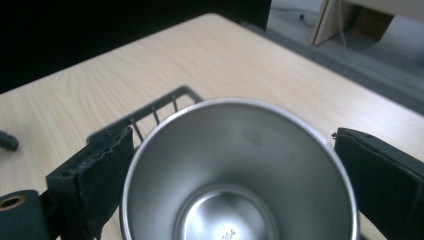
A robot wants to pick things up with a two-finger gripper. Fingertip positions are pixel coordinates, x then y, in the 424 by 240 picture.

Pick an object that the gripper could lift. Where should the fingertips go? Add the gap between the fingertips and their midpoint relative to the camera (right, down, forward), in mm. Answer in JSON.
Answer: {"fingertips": [[162, 111], [183, 126]], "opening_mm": 29, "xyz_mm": [-37, -1, 208]}

